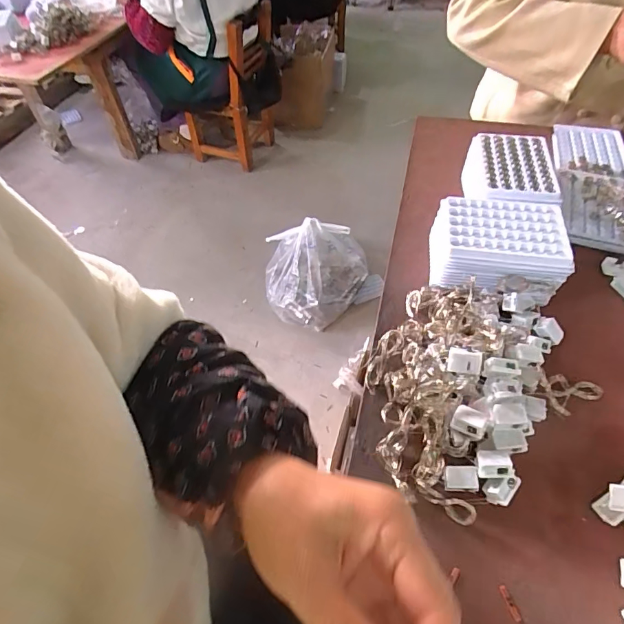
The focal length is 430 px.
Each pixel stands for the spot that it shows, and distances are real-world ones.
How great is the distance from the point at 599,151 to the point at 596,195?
209 mm

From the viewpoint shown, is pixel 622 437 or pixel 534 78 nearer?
pixel 622 437

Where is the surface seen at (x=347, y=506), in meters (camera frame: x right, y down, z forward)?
(0.016, 0.090, 0.201)

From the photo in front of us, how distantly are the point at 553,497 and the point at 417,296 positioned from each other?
219mm

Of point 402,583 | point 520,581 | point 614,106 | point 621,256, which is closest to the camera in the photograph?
point 402,583

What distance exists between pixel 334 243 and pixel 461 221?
0.875 m

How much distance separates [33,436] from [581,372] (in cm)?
44.9

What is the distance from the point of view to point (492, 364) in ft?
1.229

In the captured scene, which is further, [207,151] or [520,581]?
[207,151]

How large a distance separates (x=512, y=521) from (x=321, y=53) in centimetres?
211.1

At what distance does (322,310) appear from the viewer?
129.0 cm

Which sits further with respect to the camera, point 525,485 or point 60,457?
point 525,485

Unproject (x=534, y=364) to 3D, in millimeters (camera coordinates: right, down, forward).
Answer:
(207, 49, 400)

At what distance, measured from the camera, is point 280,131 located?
82.17 inches

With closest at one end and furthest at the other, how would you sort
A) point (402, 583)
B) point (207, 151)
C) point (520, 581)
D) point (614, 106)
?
1. point (402, 583)
2. point (520, 581)
3. point (614, 106)
4. point (207, 151)

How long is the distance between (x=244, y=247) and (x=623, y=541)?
142.3cm

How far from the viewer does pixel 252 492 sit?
8.61 inches

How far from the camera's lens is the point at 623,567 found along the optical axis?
318 millimetres

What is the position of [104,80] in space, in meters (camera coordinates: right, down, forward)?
(-0.820, -0.912, 1.739)

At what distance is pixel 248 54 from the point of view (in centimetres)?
169.8

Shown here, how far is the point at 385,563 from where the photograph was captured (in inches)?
7.51

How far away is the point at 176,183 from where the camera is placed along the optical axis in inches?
75.10

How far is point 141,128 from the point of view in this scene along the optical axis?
1.959 meters
